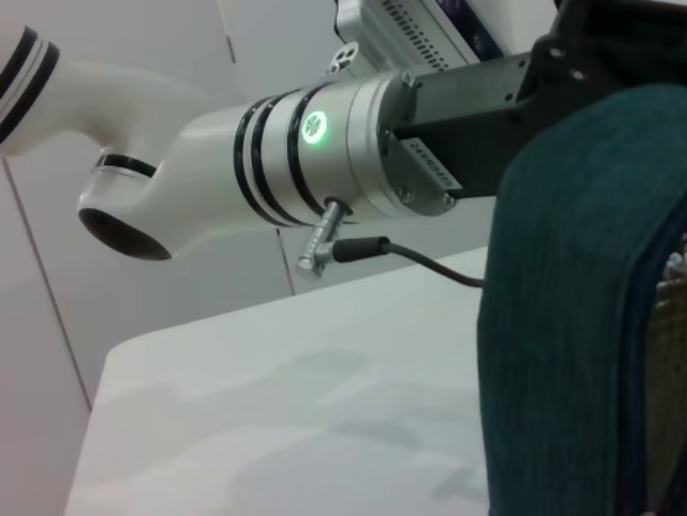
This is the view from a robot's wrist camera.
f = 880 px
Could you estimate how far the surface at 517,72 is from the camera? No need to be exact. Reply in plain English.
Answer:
The camera depth at the surface at 517,72 is 0.25 m.
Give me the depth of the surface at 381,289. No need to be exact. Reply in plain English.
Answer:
The estimated depth of the surface at 381,289 from the camera is 0.65 m.
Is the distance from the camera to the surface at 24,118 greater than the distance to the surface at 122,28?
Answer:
No
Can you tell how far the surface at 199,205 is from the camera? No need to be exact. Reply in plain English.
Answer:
The surface at 199,205 has a depth from the camera of 0.37 m.
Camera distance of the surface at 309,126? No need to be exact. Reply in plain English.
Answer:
The camera is separated from the surface at 309,126 by 0.31 m.
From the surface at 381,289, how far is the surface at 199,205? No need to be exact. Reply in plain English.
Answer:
The actual distance between the surface at 381,289 and the surface at 199,205 is close to 0.29 m.
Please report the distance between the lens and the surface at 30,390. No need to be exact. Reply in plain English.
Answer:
The camera's distance to the surface at 30,390 comes out to 1.33 m.
